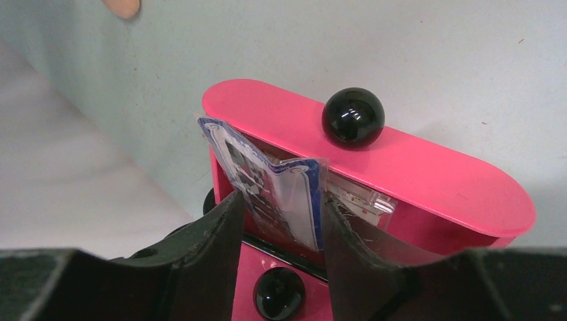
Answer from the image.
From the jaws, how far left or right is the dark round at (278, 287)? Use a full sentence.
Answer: The left-right offset of the dark round at (278, 287) with respect to the end effector is 0.002 meters left.
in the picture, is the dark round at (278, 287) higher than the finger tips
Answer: No.
